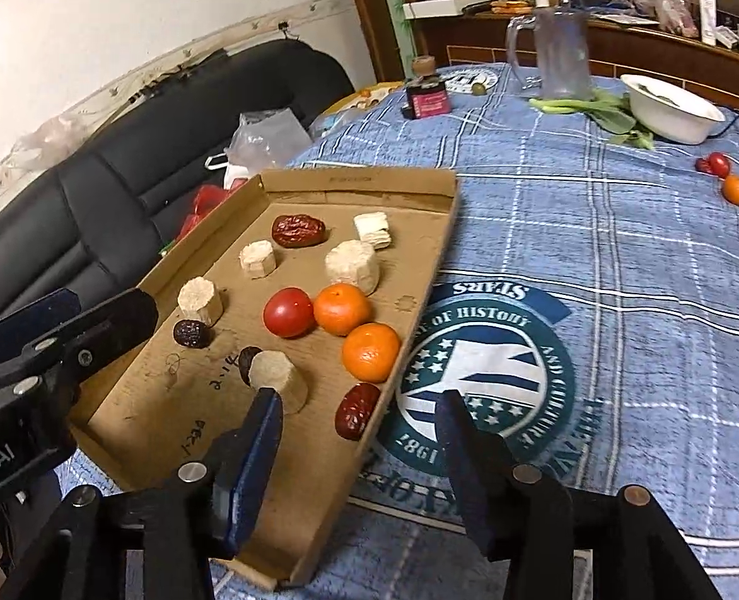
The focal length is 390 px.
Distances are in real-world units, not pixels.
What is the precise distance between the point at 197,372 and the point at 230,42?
1407 mm

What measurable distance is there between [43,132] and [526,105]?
1.164 m

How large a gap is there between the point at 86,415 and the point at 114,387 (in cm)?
3.2

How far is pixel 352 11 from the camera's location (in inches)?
55.62

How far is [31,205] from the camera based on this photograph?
28.90 inches

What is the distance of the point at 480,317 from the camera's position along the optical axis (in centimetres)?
23.7

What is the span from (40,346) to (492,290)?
242 millimetres

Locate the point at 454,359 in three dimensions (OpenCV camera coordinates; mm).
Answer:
(50, 35, 221)

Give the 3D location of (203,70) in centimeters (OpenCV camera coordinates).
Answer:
(-54.7, -76.6, 103.7)

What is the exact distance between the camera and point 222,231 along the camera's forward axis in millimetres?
336

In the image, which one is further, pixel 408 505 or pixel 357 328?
pixel 357 328

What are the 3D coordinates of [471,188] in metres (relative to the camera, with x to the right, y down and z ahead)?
(0.094, -0.102, 0.339)

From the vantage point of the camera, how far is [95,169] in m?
0.835

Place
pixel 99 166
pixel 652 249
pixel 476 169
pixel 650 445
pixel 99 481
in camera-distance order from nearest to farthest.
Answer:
1. pixel 650 445
2. pixel 99 481
3. pixel 652 249
4. pixel 476 169
5. pixel 99 166

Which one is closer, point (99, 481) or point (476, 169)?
point (99, 481)

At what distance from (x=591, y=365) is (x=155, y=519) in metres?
0.216

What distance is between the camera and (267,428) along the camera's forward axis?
9.5cm

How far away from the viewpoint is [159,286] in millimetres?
277

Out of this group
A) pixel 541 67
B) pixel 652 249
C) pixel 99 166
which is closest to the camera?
pixel 652 249

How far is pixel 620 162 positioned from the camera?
0.318 meters

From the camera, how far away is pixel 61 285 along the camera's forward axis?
2.653 ft

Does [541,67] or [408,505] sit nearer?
[408,505]

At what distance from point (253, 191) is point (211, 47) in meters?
1.180
